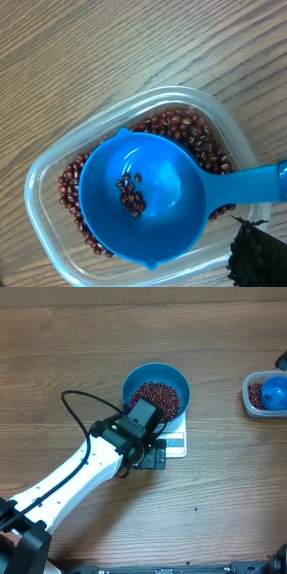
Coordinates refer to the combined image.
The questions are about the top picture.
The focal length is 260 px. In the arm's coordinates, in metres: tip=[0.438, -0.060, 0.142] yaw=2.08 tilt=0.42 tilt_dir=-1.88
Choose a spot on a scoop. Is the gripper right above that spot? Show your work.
Scoop: pixel (142, 198)
Where the gripper would land: (154, 168)
Error right in the image ≈ -0.009 m
Error up in the image ≈ -0.027 m
Image right, in the arm's axes = (cos(yaw), sin(yaw)) = (cos(2.08), sin(2.08)) = (-0.487, 0.873)
Image up, in the arm's axes = (-sin(yaw), cos(yaw)) = (-0.873, -0.487)
Move = error right · image right + error up · image up = -0.009 · (-0.487, 0.873) + (-0.027) · (-0.873, -0.487) = (0.028, 0.005) m
Target = tip + move = (0.438, -0.060) + (0.028, 0.005) = (0.466, -0.055) m
Distance to move = √(0.028² + 0.005²) = 0.028 m
Lined up (within 0.02 m)? 0.028 ≥ 0.02, so no
